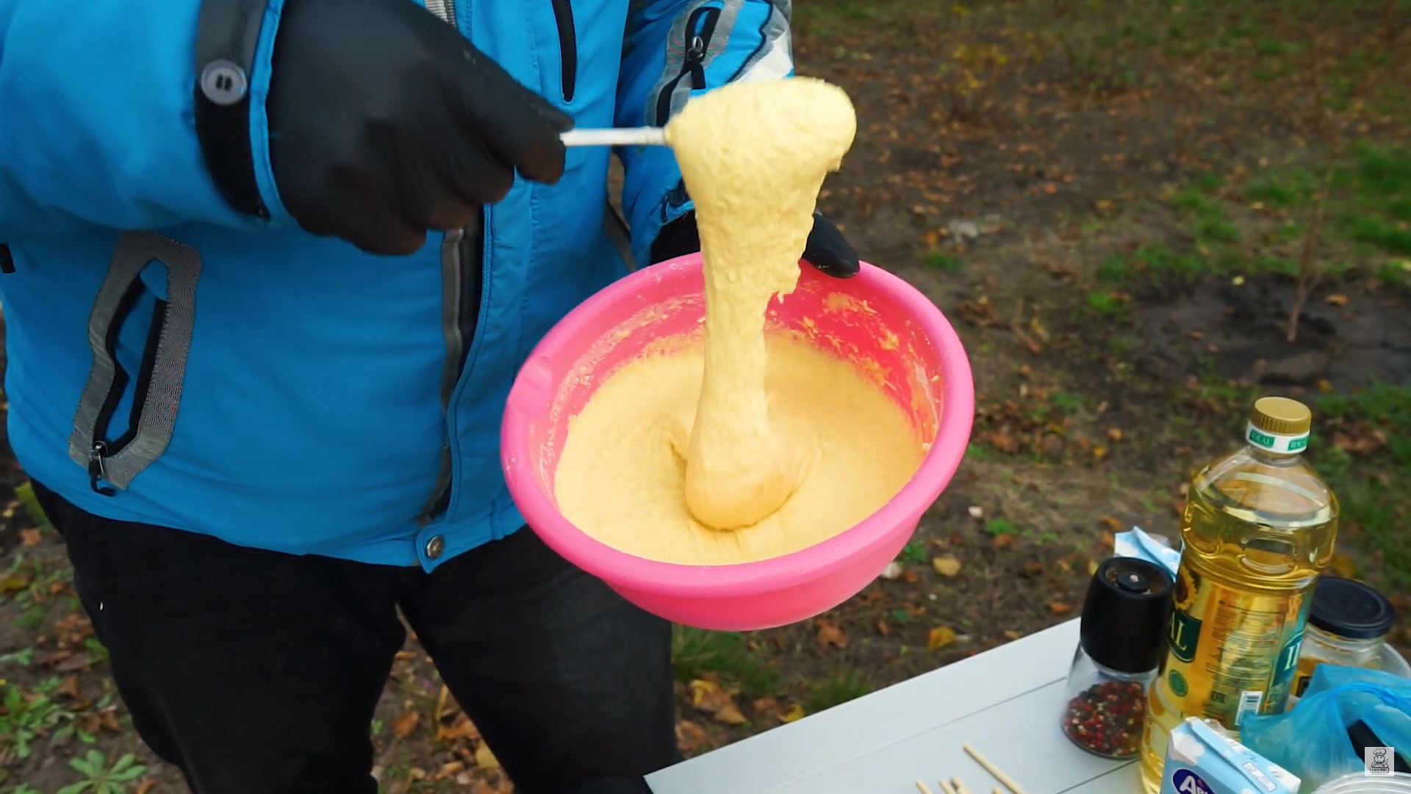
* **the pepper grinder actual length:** 12.7 centimeters
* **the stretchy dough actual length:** 29.8 centimeters
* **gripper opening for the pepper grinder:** 5.3 centimeters
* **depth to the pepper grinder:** 83.7 centimeters
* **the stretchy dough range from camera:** 81.0 centimeters
